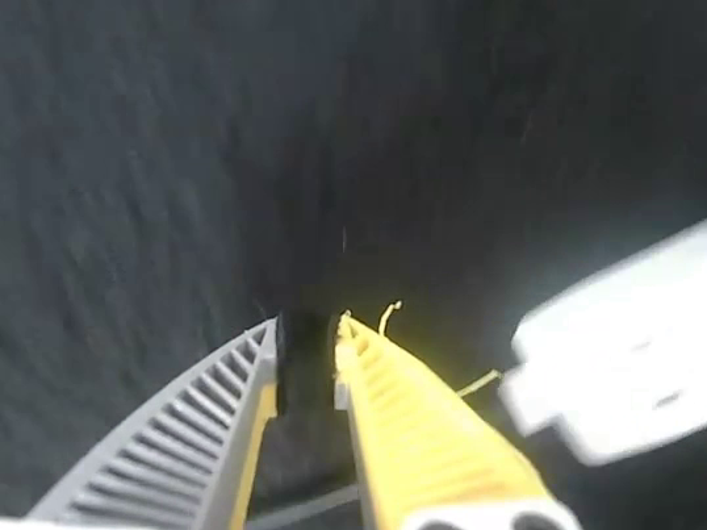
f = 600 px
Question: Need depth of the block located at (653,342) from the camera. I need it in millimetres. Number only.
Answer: 128

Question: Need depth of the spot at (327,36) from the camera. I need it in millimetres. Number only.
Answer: 121

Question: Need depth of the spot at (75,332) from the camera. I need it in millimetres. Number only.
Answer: 126

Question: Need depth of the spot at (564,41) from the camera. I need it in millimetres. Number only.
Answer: 123

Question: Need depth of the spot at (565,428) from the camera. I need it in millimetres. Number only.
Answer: 135

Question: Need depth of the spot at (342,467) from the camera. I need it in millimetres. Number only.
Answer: 134

